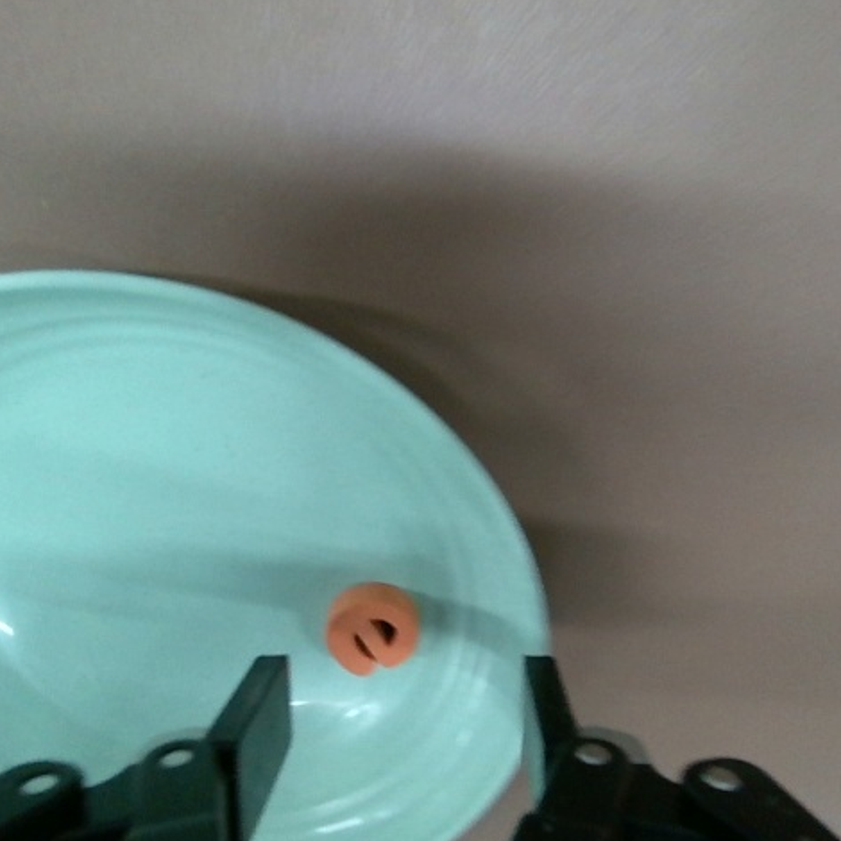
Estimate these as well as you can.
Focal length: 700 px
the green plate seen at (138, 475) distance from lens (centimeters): 17.6
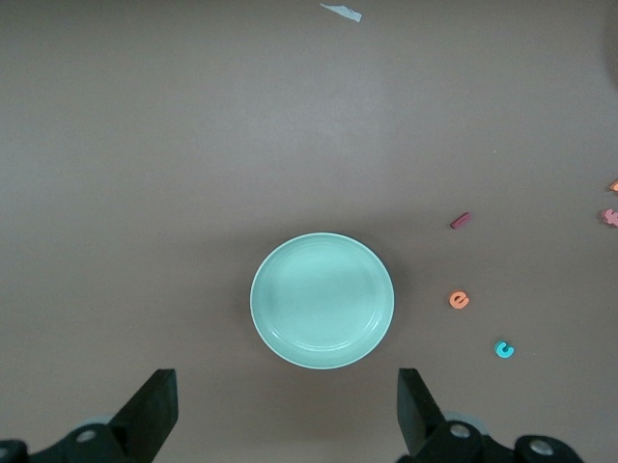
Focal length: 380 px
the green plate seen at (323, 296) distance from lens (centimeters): 53.4
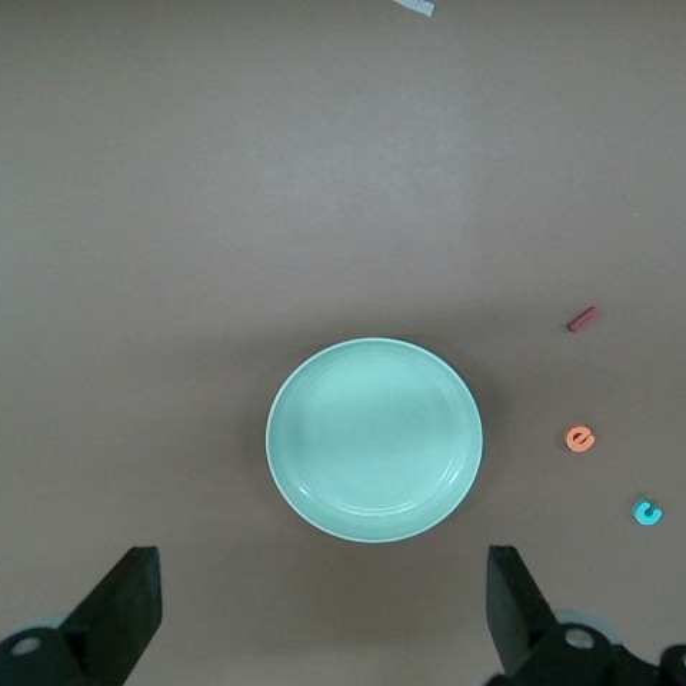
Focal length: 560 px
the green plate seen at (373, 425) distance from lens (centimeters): 52.4
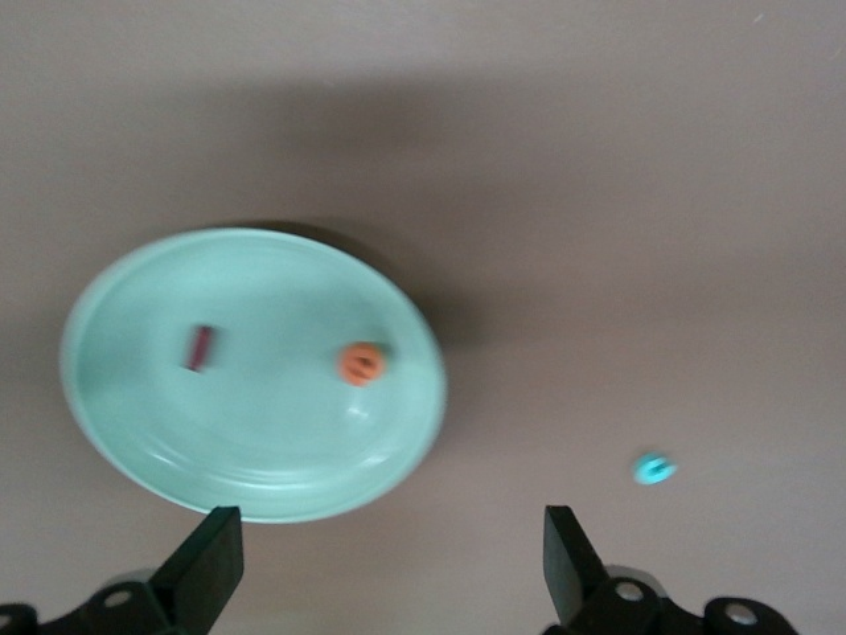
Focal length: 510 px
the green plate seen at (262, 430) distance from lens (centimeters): 32.1
